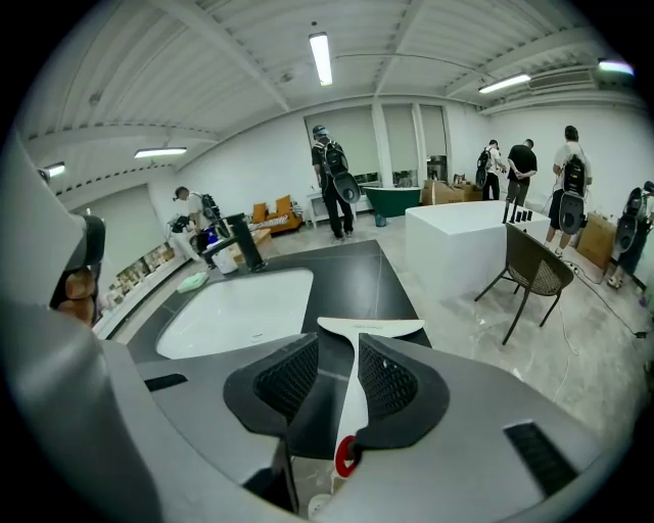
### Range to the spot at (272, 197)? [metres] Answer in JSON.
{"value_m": 3.473}

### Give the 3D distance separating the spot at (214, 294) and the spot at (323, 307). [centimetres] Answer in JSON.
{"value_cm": 38.7}

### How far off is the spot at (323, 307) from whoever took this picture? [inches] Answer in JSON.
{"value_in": 10.5}

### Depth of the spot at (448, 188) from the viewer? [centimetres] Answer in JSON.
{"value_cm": 259.8}

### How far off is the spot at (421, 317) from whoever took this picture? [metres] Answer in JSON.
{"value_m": 1.011}

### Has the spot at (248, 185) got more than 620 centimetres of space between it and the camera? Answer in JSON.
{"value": false}

